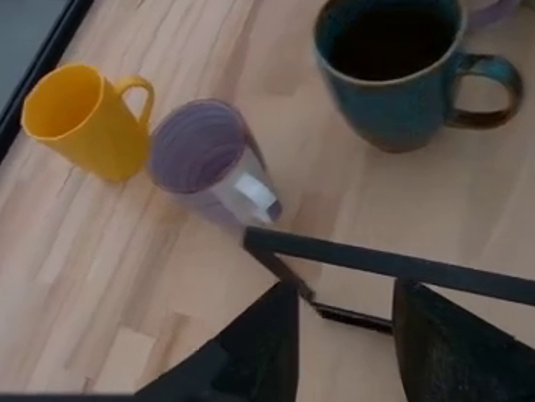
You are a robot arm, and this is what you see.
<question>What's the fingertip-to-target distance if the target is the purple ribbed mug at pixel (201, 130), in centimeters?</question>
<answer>33.7 cm</answer>
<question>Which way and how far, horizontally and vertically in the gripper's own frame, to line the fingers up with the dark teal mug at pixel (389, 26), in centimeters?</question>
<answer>4.9 cm right, 6.6 cm up</answer>
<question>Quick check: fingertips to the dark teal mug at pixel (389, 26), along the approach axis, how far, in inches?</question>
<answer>11.3 in</answer>
